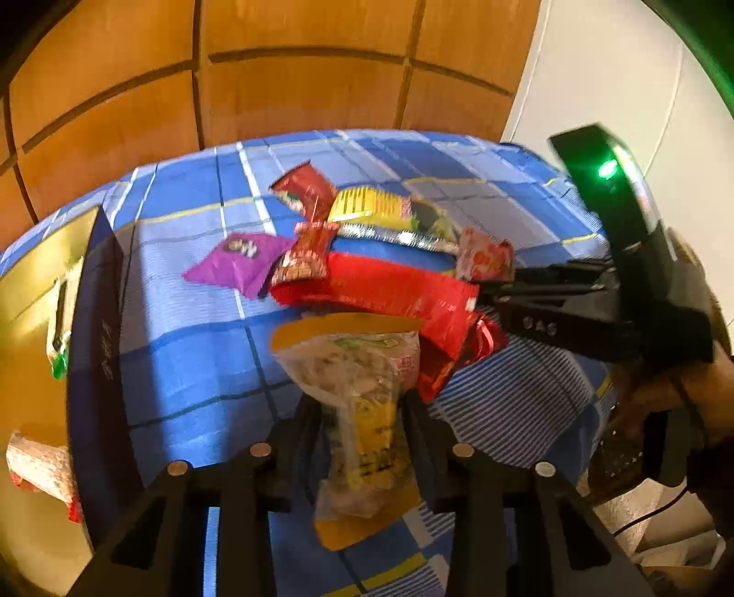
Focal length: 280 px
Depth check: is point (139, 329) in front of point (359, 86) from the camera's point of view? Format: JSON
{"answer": true}
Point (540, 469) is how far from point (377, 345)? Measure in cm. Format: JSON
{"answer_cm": 7.2}
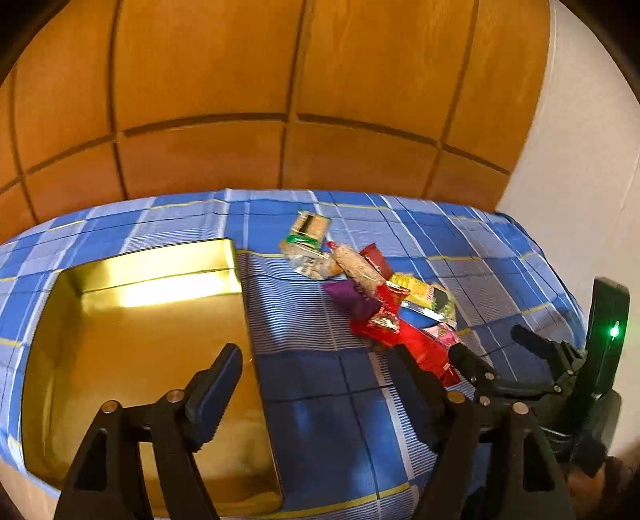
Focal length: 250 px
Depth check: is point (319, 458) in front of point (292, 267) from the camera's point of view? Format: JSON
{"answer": true}
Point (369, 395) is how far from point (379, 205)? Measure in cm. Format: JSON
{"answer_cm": 41.5}
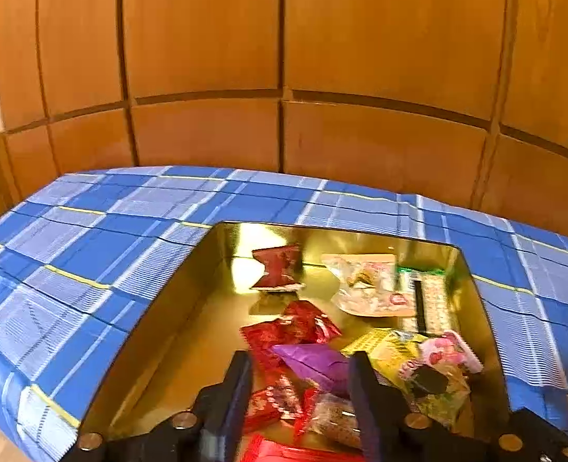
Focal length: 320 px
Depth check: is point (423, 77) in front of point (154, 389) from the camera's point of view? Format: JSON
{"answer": false}
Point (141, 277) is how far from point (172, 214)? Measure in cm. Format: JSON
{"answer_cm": 15.3}
